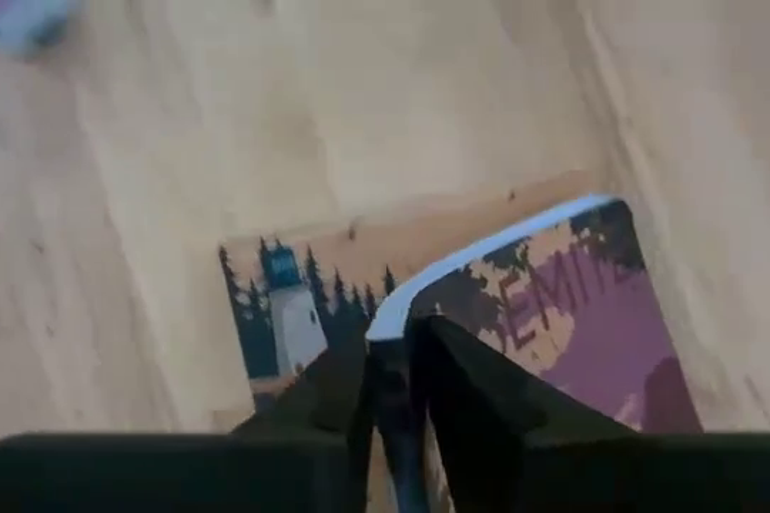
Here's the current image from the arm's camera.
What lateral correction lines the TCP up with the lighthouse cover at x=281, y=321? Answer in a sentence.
The left/right gap between the gripper fingers and the lighthouse cover at x=281, y=321 measures 1.7 inches to the left.
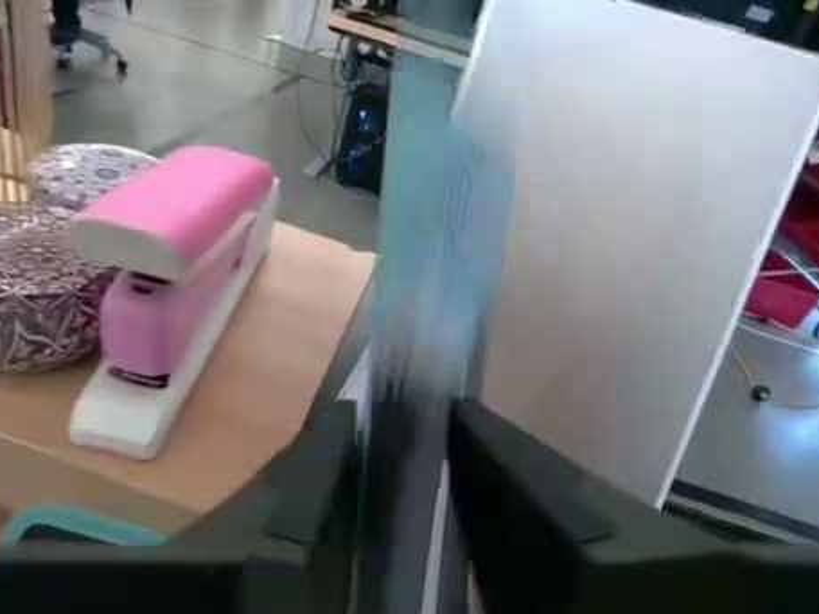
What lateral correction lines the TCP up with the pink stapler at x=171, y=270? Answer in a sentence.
The left/right gap between the gripper fingers and the pink stapler at x=171, y=270 measures 2.4 inches to the left.
